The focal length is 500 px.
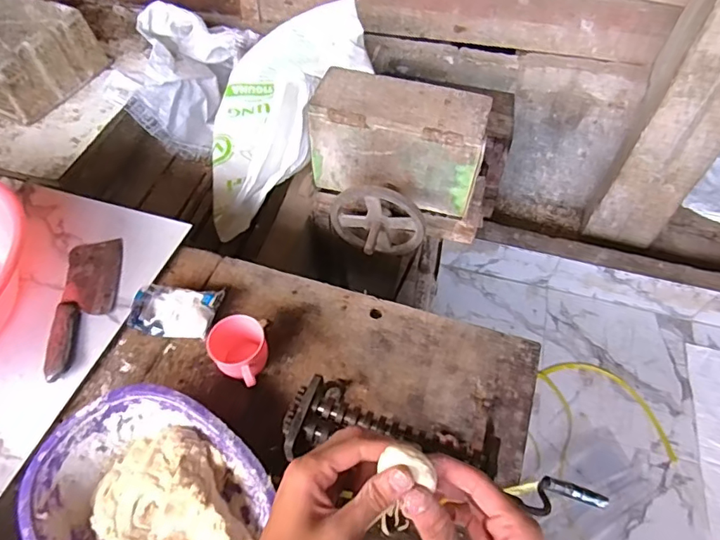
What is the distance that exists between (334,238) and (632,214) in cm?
117.5

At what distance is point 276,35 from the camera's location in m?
1.476

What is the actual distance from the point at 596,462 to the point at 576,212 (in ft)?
3.311

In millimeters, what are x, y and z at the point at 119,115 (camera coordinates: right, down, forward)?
(-676, -437, 1443)

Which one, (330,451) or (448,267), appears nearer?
(330,451)

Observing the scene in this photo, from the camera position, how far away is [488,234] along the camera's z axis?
1.692 meters

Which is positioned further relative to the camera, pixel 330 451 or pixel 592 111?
pixel 592 111

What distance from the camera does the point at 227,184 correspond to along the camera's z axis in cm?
129.1

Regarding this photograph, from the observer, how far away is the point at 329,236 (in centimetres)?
125.6

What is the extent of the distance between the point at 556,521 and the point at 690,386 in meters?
0.656

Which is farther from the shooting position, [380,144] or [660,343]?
[660,343]

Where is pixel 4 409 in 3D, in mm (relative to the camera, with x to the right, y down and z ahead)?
(-473, 186, 704)

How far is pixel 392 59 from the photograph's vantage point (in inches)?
65.34

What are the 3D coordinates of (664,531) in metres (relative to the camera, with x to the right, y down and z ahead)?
(0.830, 0.710, 1.357)

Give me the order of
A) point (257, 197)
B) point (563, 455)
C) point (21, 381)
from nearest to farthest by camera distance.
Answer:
1. point (21, 381)
2. point (257, 197)
3. point (563, 455)

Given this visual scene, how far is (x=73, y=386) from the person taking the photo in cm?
72.2

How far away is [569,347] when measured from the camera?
1665 millimetres

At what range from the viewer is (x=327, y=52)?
1483 mm

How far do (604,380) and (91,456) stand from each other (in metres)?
1.467

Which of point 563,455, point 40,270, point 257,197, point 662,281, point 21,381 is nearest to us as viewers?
point 21,381

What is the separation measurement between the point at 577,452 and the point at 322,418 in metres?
1.301

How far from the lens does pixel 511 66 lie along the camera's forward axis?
1607mm

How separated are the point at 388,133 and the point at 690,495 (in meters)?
1.329
